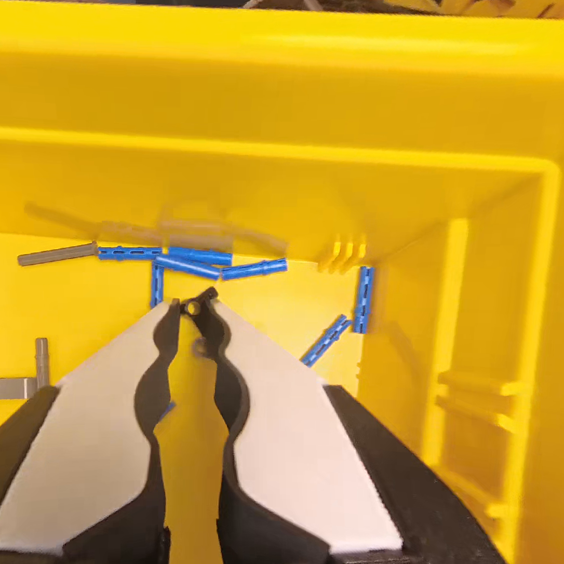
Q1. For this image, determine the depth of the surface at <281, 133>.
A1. about 8.2 centimeters

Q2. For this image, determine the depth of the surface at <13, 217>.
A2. about 13.0 centimeters

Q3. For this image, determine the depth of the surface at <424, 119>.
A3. about 7.8 centimeters

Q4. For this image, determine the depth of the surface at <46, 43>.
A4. about 6.0 centimeters

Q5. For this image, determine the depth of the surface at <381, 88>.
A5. about 7.0 centimeters

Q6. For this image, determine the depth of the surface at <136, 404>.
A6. about 8.2 centimeters

